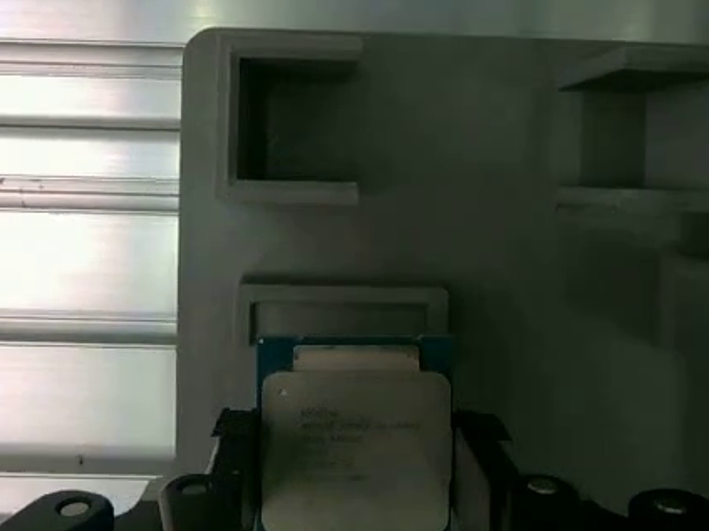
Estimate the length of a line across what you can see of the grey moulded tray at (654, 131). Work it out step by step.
Physical size ≈ 3.8 cm
Edges: (653, 209), (657, 48)
Size in pixels = sqrt((657 - 653)^2 + (209 - 48)^2) = 161 px
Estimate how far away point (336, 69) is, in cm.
16.7
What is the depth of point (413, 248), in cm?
19.1
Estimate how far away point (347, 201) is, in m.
0.152
